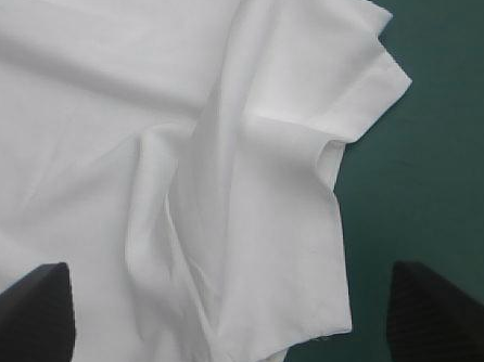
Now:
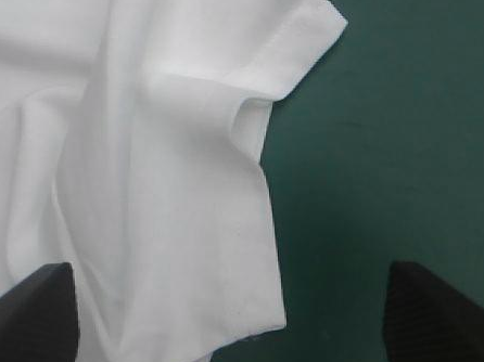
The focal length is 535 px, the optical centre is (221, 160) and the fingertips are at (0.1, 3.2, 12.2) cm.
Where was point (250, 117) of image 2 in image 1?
[328, 156]
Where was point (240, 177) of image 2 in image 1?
[317, 204]
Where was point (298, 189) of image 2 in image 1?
[365, 216]
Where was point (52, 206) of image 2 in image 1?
[165, 217]
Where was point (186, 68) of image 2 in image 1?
[277, 113]
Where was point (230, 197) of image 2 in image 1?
[309, 220]
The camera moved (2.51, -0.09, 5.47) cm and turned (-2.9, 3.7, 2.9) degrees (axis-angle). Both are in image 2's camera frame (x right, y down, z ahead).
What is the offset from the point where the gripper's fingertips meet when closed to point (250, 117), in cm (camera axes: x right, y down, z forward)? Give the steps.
In image 1: (328, 156)
Lens distortion: small
Corrected for the turn = (328, 156) rotated by (2.9, -3.7, -2.9) degrees = (292, 125)
Shift in x = 292 − 250 = 42 px
Pixels from centre = 292 − 221 = 71 px
Depth = (focal length × move right − pixels from centre × move ahead) / shift = (535 × 2.51 − 71 × 5.47) / 42 = (1342.85 − 388.37) / 42 = 954.48 / 42 = 22.7 cm
Right of the camera = (x − centre x) × depth / focal length = (250 − 221) × 22.7 / 535 = 1.2 cm
Down from the camera = (y − centre y) × depth / focal length = (117 − 160) × 22.7 / 535 = -1.8 cm
From the fingertips = (right, down, depth) − fingertips = (1.2, -1.8, 22.7) − (0.1, 3.2, 12.2) = (1.1, -5.0, 10.5) cm
Between the fingers? no
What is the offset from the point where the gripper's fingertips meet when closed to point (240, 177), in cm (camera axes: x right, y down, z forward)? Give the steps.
In image 1: (317, 204)
Lens distortion: small
Corrected for the turn = (317, 204) rotated by (2.9, -3.7, -2.9) degrees = (283, 173)
Shift in x = 283 − 240 = 43 px
Pixels from centre = 283 − 221 = 62 px
Depth = (focal length × move right − pixels from centre × move ahead) / shift = (535 × 2.51 − 62 × 5.47) / 43 = (1342.85 − 339.14) / 43 = 1003.71 / 43 = 23.3 cm
Right of the camera = (x − centre x) × depth / focal length = (240 − 221) × 23.3 / 535 = 0.8 cm
Down from the camera = (y − centre y) × depth / focal length = (177 − 160) × 23.3 / 535 = 0.7 cm
From the fingertips = (right, down, depth) − fingertips = (0.8, 0.7, 23.3) − (0.1, 3.2, 12.2) = (0.7, -2.5, 11.1) cm
Between the fingers? no
